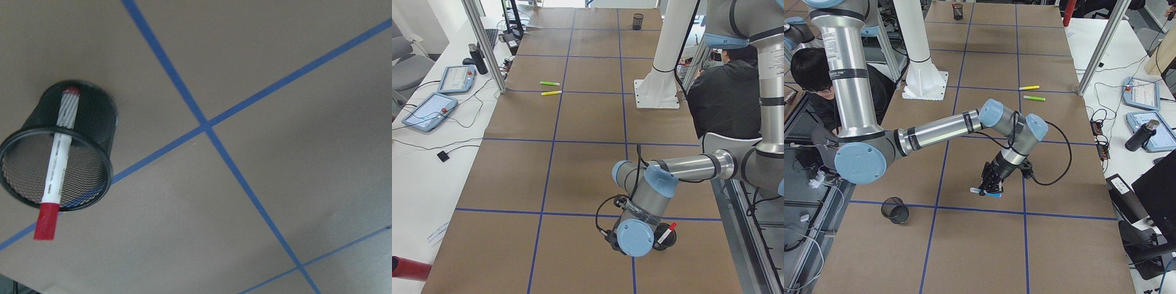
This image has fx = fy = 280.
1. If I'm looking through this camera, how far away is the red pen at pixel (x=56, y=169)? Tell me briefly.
Estimated at 22.0 centimetres.
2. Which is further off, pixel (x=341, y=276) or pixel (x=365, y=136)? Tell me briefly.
The more distant is pixel (x=341, y=276).
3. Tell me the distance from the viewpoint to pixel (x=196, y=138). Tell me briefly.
Close to 35.8 centimetres.
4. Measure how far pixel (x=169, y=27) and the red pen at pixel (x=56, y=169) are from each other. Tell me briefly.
I get 16.7 centimetres.
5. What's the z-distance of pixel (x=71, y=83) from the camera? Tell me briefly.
29.5 centimetres from the camera.
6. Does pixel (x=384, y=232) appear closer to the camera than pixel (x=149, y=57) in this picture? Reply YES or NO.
NO.
